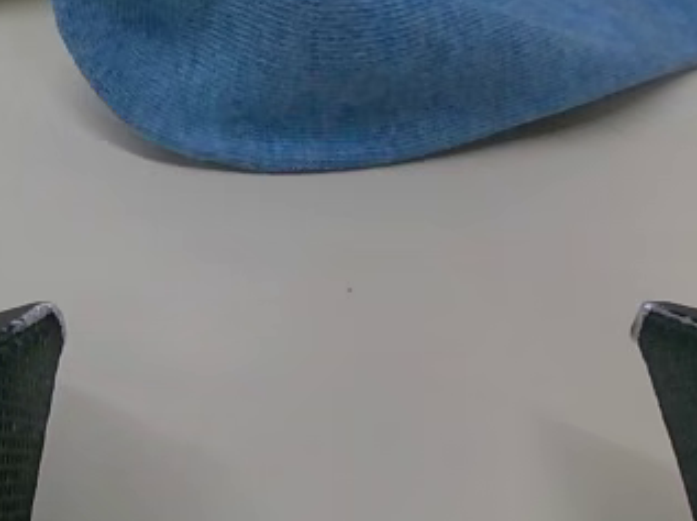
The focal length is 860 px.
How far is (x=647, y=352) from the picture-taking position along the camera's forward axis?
0.344ft

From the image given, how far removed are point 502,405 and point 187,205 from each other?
63mm

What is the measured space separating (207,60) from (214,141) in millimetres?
15

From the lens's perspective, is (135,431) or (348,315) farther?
(348,315)

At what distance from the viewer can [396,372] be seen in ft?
0.439

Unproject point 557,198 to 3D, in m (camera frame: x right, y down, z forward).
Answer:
(0.041, -0.012, 0.174)

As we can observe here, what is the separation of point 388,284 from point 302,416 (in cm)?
3.2

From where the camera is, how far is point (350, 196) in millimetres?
161

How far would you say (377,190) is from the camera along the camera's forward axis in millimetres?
164

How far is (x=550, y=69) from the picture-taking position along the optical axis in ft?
0.593

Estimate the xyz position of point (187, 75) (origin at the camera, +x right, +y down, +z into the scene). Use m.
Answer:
(-0.029, -0.034, 0.155)

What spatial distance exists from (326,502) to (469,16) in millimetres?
98

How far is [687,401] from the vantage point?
9.6 cm

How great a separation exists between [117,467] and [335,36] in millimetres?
84

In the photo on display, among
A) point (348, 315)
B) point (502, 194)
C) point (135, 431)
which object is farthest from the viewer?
point (502, 194)

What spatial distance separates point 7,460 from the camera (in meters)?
0.081

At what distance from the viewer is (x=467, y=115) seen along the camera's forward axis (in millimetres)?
174

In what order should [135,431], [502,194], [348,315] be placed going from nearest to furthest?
[135,431] < [348,315] < [502,194]

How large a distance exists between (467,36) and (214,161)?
5.4 cm

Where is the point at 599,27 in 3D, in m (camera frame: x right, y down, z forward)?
(0.058, -0.055, 0.204)

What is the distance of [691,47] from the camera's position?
21.9cm

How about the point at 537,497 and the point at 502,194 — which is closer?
the point at 537,497
